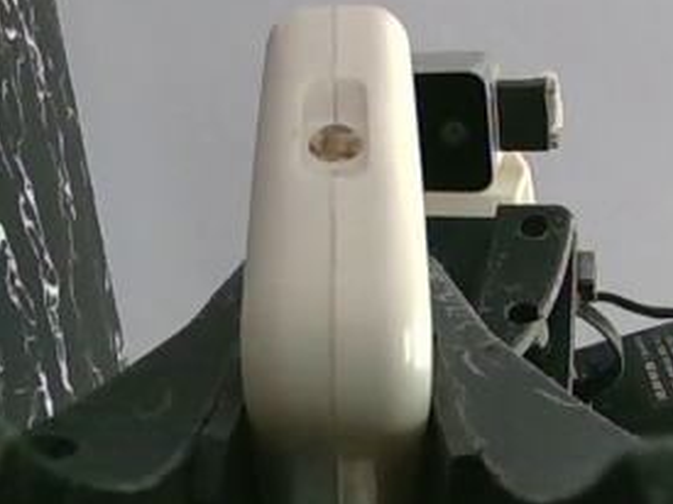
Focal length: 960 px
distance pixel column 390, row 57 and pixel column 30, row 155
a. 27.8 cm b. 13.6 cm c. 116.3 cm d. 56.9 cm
d
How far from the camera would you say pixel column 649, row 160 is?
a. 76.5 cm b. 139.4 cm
a
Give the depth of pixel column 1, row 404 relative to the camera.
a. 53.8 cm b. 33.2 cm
a
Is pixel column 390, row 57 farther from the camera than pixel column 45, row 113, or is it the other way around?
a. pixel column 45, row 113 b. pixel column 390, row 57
a
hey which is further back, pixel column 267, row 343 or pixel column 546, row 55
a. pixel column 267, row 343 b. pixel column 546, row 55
b
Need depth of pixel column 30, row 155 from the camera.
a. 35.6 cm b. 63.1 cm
b
